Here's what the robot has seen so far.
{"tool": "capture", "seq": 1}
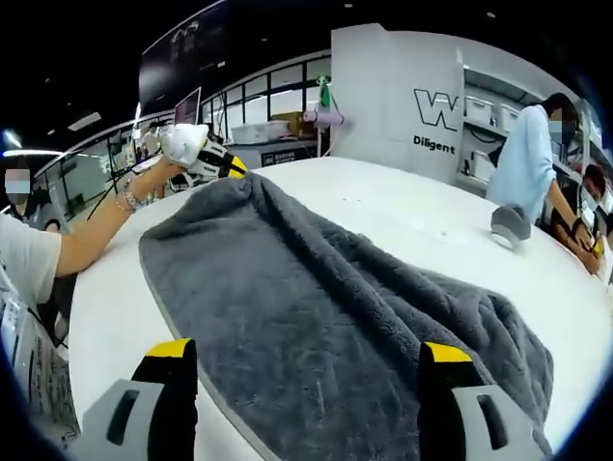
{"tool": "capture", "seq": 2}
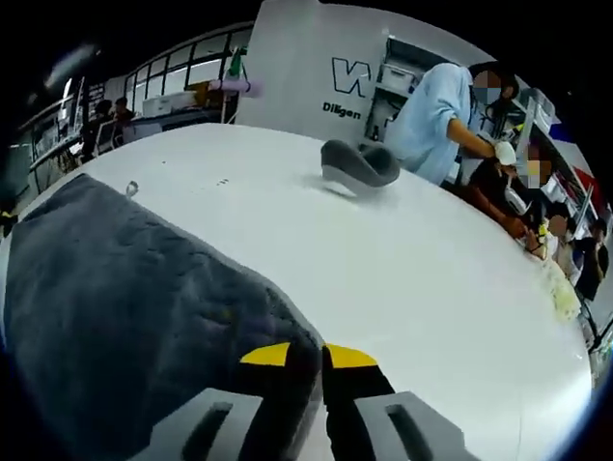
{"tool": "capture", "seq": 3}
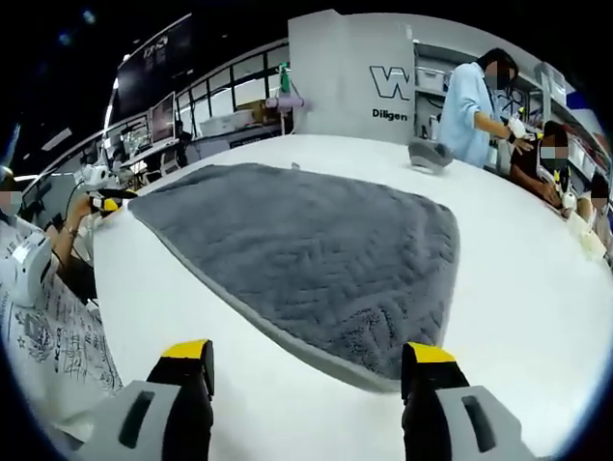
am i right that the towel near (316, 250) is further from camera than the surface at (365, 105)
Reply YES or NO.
NO
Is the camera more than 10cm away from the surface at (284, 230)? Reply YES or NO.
YES
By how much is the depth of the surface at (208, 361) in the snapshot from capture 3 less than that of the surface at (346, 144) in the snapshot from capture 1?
236.2cm
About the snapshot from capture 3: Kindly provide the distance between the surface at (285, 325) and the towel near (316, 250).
Approximately 9.2cm
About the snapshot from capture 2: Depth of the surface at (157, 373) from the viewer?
Approximately 7.2cm
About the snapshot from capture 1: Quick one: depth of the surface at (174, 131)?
Approximately 24.8cm
